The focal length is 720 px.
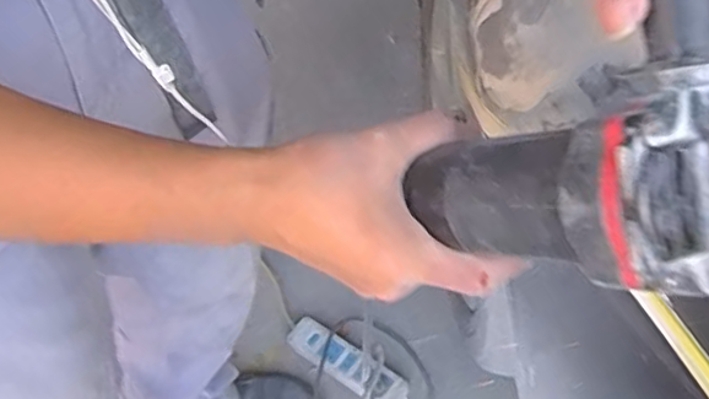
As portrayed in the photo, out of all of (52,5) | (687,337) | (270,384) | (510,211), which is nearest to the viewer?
(510,211)

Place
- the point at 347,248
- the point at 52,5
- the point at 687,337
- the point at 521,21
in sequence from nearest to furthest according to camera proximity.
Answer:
the point at 347,248, the point at 687,337, the point at 52,5, the point at 521,21

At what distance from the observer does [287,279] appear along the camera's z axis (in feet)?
3.902

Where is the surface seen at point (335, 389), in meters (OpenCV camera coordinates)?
(-0.028, 0.279, 1.050)

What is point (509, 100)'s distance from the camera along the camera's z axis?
531 millimetres

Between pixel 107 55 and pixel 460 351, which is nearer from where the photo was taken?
pixel 107 55

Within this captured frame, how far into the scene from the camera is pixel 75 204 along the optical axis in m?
0.333

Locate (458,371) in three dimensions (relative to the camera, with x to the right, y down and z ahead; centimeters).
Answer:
(15.5, 25.6, 106.1)

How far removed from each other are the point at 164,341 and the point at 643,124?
28.73 inches

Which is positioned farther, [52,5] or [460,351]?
[460,351]

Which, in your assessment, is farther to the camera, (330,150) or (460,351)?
(460,351)

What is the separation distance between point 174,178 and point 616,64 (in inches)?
10.38

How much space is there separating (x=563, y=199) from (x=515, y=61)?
11.14 inches

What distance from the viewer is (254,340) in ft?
3.758

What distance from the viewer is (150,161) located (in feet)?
1.134

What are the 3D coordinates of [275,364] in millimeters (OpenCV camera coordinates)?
(-123, 257, 1122)

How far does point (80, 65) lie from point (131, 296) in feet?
1.241

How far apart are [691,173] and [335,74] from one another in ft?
4.192

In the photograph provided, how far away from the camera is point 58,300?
548 mm

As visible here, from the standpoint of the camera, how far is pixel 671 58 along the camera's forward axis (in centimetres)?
24.1

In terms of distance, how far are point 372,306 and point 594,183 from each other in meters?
0.912

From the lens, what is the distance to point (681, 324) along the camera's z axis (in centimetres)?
40.7

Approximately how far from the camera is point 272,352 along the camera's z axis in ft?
3.717
